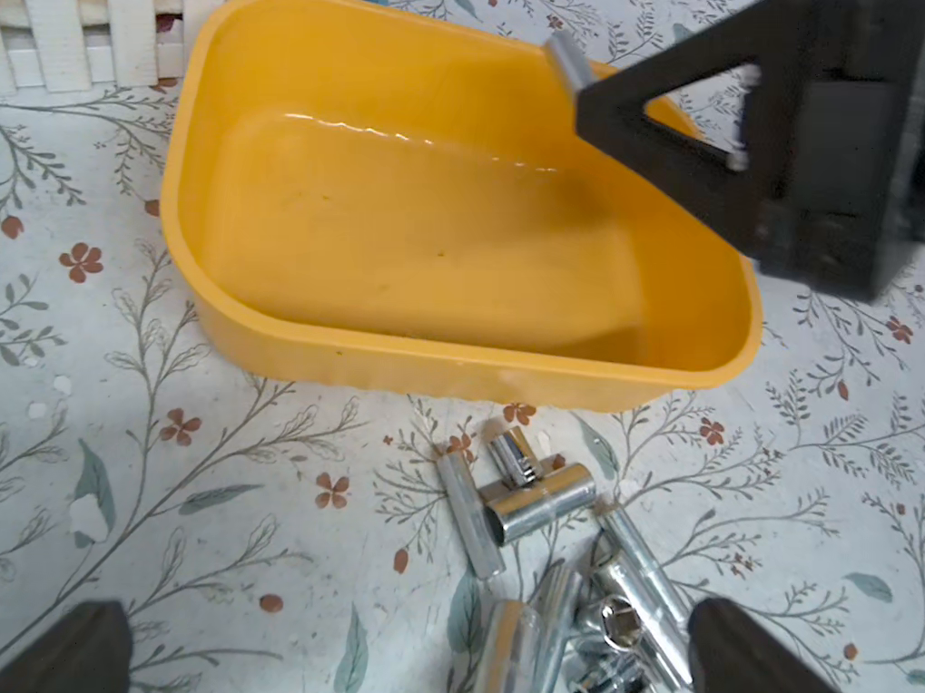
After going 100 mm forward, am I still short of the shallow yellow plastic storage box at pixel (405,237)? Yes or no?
Yes

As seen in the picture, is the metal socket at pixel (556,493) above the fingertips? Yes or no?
Yes.

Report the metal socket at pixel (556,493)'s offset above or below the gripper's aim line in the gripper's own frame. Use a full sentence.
The gripper's vertical error to the metal socket at pixel (556,493), expressed in its own frame, is 95 mm down.

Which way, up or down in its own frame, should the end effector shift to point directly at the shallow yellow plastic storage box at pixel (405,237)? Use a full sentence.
To aim directly at the shallow yellow plastic storage box at pixel (405,237), the end effector must shift, in its own frame, down.

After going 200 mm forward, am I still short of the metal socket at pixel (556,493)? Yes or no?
No

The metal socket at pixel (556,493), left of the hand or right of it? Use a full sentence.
In this image, the metal socket at pixel (556,493) sits on the gripper's right.

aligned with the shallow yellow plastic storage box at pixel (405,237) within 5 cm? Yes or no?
Yes

